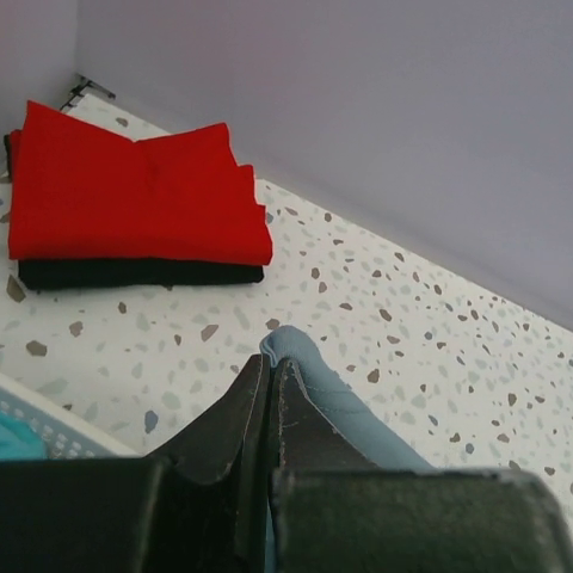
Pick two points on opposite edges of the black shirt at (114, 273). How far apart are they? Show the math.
Actual span ≈ 25.0 cm
Edges: (18, 275), (263, 271)
Span in the image = √((263 − 18)² + (275 − 271)²) = 245 px
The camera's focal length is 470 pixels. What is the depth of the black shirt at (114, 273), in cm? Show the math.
Distance from the camera = focal length × actual span / span in the image = 470 × 25.0 / 245 = 48.0 cm
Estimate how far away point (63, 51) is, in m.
0.60
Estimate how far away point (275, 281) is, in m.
0.59
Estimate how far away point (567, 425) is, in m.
0.67
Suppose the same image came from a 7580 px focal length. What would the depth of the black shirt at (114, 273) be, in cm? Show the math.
Distance from the camera = focal length × actual span / span in the image = 7580 × 25.0 / 245 = 773.5 cm
